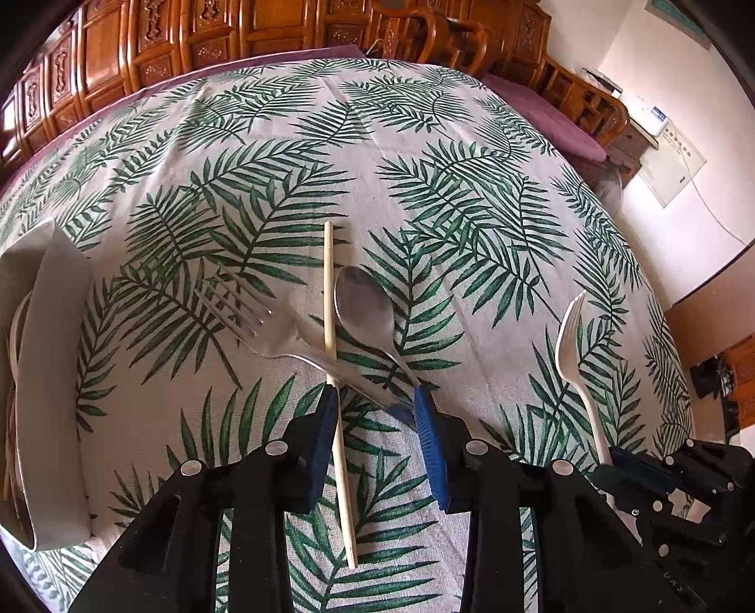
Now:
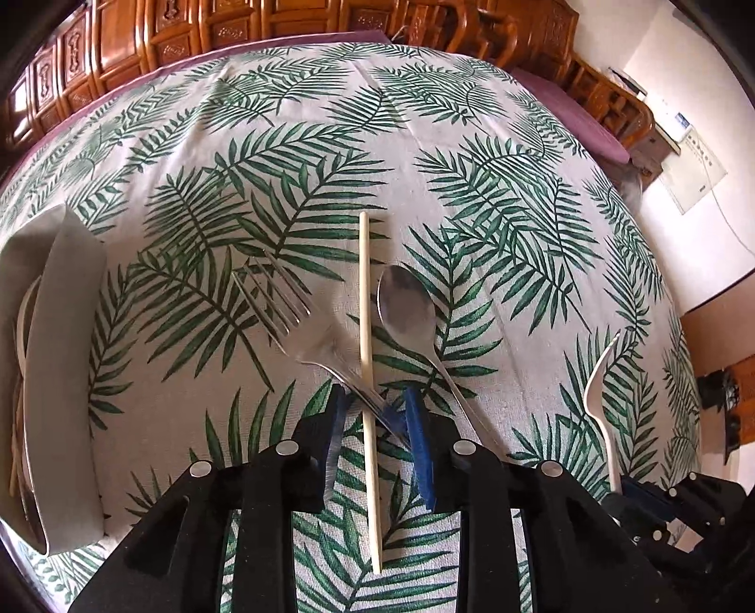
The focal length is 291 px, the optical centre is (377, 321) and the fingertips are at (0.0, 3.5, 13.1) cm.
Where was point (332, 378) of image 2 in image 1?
[297, 374]
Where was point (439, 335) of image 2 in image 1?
[398, 331]
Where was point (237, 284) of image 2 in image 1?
[208, 292]
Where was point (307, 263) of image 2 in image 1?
[272, 269]
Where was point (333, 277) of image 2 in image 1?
[296, 281]
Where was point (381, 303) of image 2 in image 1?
[337, 303]
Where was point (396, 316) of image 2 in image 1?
[352, 314]
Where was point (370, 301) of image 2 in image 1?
[332, 302]
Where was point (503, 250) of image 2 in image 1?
[464, 248]
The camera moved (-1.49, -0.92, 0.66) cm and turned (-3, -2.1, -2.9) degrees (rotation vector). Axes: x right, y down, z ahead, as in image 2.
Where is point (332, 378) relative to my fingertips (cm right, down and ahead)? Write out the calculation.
In image 1: (297, 374)
Lens distortion: too large to triangulate
Estimated depth: about 13.2 cm
Right of the camera = (x - centre x) * depth / focal length = (332 - 377) * 13.2 / 291 = -2.0 cm
Down from the camera = (y - centre y) * depth / focal length = (378 - 321) * 13.2 / 291 = 2.6 cm
From the fingertips = (right, down, depth) - fingertips = (-2.0, 2.6, 13.2) - (0.0, 3.5, 13.1) = (-2.0, -0.9, 0.1) cm
Between the fingers? maybe
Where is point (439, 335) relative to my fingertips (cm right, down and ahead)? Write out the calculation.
In image 1: (398, 331)
Lens distortion: small
Corrected for the turn = (398, 331) rotated by (3, 2.1, 2.9) degrees = (409, 317)
Shift in x = 409 - 439 = -30 px
Pixels from centre = 409 - 377 = 32 px
Depth = (focal length * move right - pixels from centre * move ahead) / shift = (291 * (-1.49) - 32 * 0.66) / (-30) = (-433.59 - 21.12) / (-30) = -454.71 / (-30) = 15.2 cm
Right of the camera = (x - centre x) * depth / focal length = (439 - 377) * 15.2 / 291 = 3.2 cm
Down from the camera = (y - centre y) * depth / focal length = (335 - 321) * 15.2 / 291 = 0.7 cm
From the fingertips = (right, down, depth) - fingertips = (3.2, 0.7, 15.2) - (0.0, 3.5, 13.1) = (3.2, -2.8, 2.1) cm
Between the fingers? no
